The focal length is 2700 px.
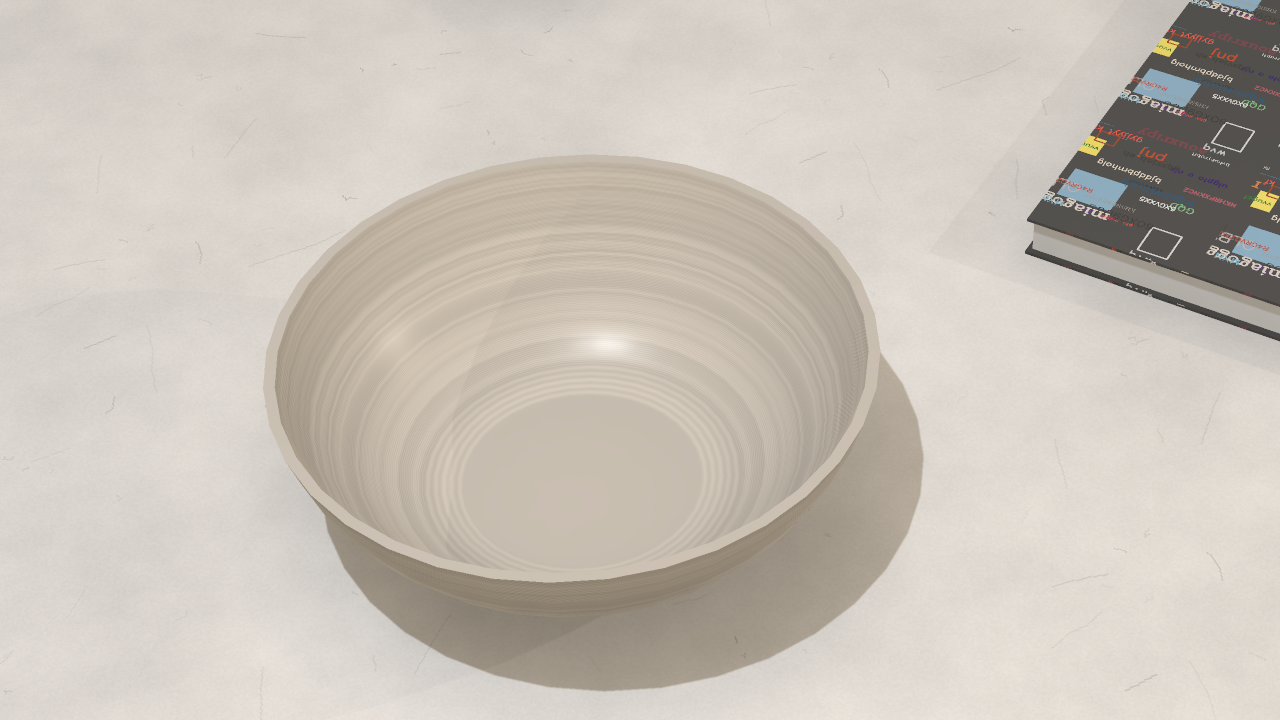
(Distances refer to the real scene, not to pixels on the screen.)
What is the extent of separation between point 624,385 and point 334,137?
153 millimetres

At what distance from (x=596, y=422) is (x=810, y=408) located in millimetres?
64

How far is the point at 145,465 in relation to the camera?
752 millimetres

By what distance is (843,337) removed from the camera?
718 mm

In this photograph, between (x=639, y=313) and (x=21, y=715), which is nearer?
(x=21, y=715)

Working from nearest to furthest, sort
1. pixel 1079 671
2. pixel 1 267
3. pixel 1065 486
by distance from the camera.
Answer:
pixel 1079 671, pixel 1065 486, pixel 1 267

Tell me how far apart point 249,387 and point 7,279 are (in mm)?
93

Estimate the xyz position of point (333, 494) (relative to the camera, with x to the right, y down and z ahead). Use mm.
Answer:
(-79, 35, 697)

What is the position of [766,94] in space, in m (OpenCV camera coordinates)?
(0.040, -0.084, 0.859)

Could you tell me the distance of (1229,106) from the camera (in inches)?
32.36

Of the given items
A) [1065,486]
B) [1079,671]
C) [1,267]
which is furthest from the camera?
[1,267]

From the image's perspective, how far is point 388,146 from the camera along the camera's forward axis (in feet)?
2.784

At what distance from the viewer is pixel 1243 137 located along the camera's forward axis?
0.811 metres

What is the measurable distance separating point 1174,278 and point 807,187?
0.385ft

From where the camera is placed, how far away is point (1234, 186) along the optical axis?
795 mm

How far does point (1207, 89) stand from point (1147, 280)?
81 millimetres

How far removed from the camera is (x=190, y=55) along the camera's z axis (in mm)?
888

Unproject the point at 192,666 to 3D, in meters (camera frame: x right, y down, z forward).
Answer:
(-0.116, 0.079, 0.698)

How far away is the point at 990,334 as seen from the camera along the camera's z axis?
774 mm

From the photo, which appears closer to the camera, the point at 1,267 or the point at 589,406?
the point at 589,406

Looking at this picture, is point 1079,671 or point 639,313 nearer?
point 1079,671

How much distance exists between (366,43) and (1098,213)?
25.2cm

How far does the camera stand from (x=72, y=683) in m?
0.696
